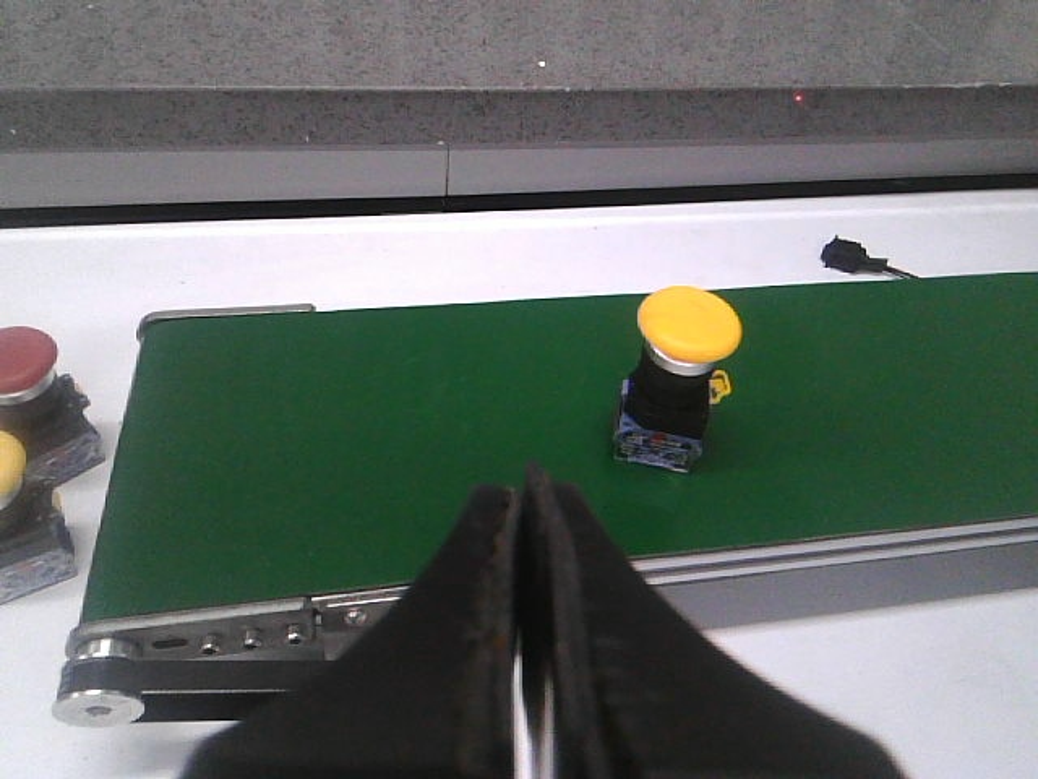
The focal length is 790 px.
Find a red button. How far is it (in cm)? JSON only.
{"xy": [26, 348], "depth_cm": 34.7}
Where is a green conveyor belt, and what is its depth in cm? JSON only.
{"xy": [304, 453], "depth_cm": 32.7}
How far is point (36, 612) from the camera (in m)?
0.342
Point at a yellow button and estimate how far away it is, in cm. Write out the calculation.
Pixel: (683, 320)
Edge pixels: (639, 324), (740, 324)
Size in the image = 740 - 639 = 101 px
Actual size ≈ 3.6 cm
Distance from the camera = focal length · actual size / size in the image = 790 · 3.6 / 101 = 28.2 cm
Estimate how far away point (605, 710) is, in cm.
6.5
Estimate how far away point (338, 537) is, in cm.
30.1
